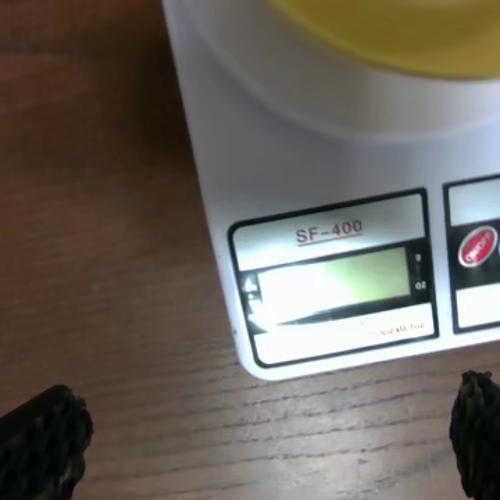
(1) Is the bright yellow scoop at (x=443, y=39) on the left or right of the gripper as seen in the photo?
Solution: Right.
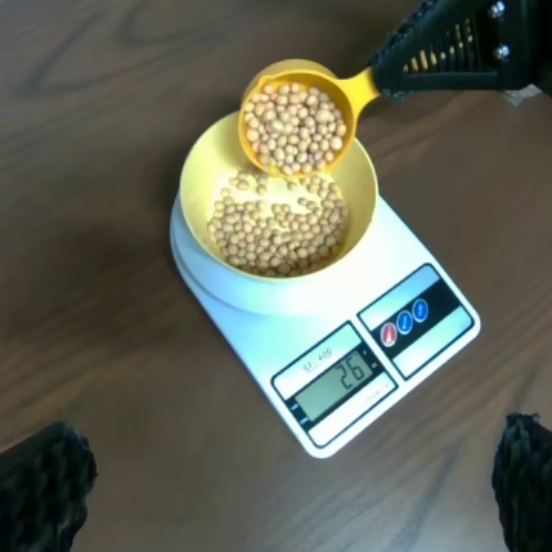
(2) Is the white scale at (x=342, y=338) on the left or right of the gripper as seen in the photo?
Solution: Right.
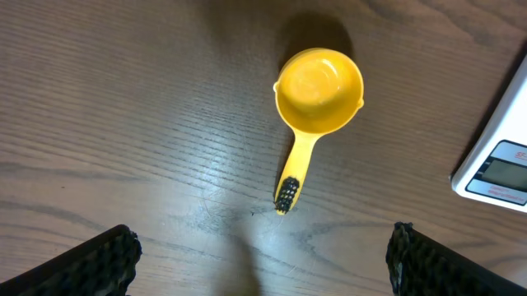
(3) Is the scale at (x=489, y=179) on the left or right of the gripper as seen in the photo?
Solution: Right.
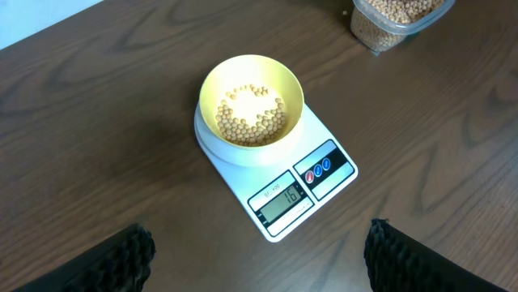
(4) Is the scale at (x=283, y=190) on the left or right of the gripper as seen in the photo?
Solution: Right.
